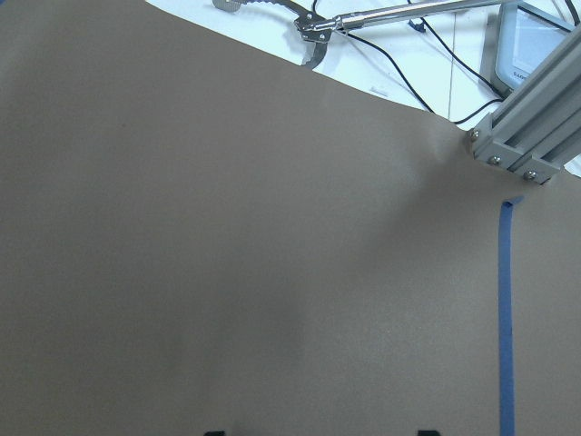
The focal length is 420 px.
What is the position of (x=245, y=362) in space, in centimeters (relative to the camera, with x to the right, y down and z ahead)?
(-2.4, 7.5, 22.3)

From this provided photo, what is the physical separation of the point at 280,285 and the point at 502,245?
17.2 centimetres

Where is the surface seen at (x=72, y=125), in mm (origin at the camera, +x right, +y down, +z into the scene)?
(-136, -59, 261)

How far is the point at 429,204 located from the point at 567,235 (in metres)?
0.120

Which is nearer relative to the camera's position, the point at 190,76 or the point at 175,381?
the point at 175,381

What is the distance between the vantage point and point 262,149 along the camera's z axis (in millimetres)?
291

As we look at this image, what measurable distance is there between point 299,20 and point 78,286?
420 mm

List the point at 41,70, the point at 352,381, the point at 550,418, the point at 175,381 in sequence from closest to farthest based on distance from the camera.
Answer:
the point at 175,381, the point at 352,381, the point at 550,418, the point at 41,70

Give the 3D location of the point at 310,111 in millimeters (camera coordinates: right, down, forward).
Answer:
(15, -83, 320)

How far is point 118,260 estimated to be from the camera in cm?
23.0

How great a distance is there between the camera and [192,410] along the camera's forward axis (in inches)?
8.11

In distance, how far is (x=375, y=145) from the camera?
32.1cm

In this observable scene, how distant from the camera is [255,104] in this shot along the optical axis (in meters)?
0.308

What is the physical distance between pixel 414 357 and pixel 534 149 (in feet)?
0.616

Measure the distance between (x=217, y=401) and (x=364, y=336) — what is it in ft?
0.297

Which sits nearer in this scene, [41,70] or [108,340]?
[108,340]

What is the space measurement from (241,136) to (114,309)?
13.9cm

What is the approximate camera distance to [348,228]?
10.99 inches

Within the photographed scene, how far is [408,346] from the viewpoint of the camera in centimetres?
25.2

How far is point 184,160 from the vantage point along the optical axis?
27.1cm

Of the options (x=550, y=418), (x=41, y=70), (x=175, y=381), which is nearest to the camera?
(x=175, y=381)

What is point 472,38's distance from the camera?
616 mm
